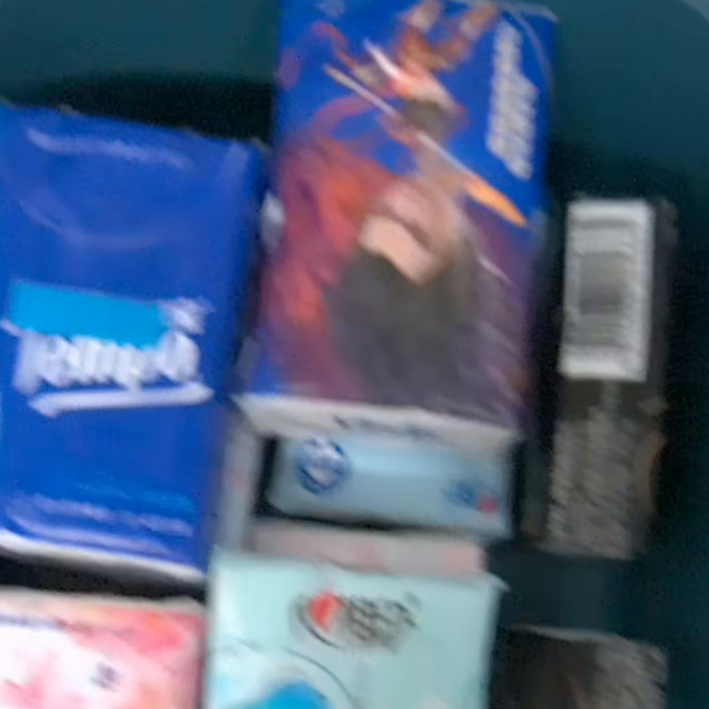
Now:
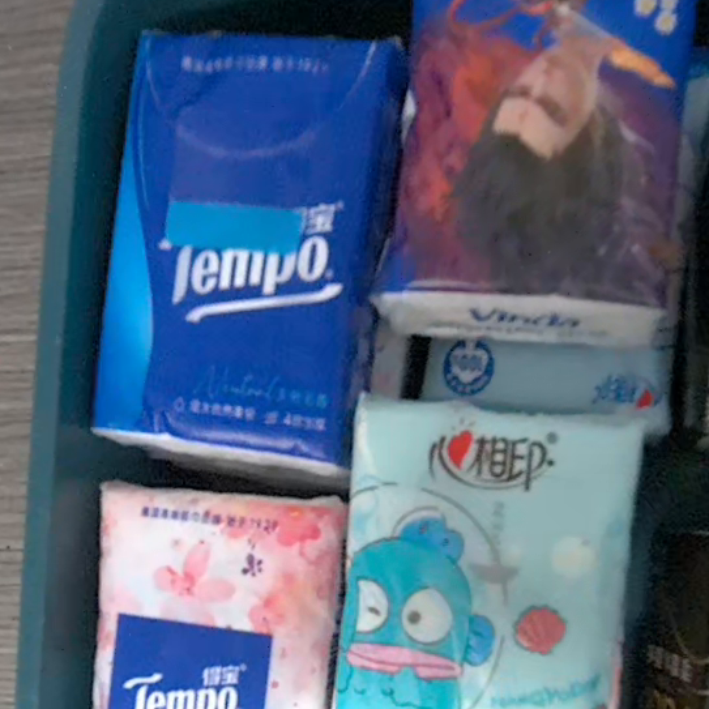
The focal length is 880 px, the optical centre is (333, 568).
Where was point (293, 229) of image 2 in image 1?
[150, 321]
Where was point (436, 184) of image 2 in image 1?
[305, 293]
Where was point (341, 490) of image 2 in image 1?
[199, 601]
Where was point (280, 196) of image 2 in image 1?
[137, 287]
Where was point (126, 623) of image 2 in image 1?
out of view
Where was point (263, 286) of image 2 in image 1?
[118, 379]
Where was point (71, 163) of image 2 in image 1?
out of view
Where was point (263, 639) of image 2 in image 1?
out of view
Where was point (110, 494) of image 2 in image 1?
out of view
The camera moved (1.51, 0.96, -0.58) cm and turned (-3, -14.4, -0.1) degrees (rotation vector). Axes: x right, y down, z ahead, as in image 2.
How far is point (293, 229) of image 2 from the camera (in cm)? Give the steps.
In image 1: (150, 321)
Lens distortion: small, but non-square pixels can throw off triangulation
Depth ≈ 16.2 cm
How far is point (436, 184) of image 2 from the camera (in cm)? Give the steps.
In image 1: (305, 293)
Lens distortion: small, but non-square pixels can throw off triangulation
Depth ≈ 15.3 cm
